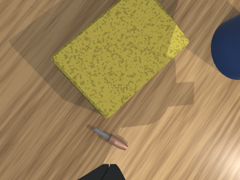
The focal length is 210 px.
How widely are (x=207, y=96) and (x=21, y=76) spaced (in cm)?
20.1

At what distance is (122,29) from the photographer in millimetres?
188

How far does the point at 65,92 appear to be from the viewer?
0.680 feet

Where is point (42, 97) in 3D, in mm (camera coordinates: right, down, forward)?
(-75, 8, 203)

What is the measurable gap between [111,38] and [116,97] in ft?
0.174

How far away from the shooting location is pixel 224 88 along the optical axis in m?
0.243

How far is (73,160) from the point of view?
20.6 centimetres

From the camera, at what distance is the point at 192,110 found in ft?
0.767

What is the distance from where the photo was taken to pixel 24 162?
0.646 ft

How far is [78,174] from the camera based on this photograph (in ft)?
0.677

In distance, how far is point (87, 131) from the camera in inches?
8.26

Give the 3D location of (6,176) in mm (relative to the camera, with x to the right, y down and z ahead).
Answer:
(-107, 81, 193)

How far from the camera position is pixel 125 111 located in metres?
0.218

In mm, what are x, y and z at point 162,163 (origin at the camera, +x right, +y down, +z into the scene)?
(47, 82, 224)

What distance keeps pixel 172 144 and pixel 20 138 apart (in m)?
0.157
